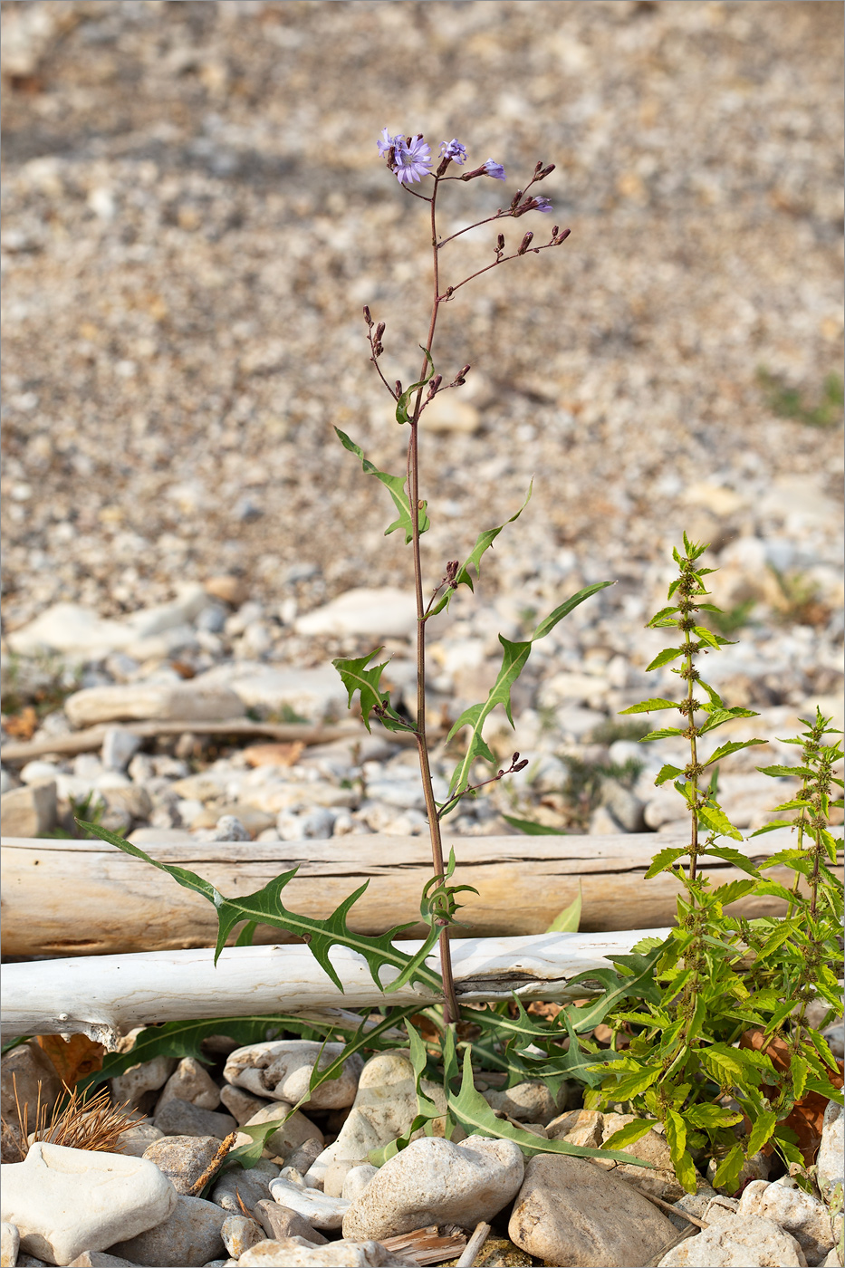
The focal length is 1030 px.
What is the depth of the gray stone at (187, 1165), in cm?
239.8
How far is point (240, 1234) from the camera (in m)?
2.21
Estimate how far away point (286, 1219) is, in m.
2.26
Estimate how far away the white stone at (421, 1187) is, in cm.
217.0
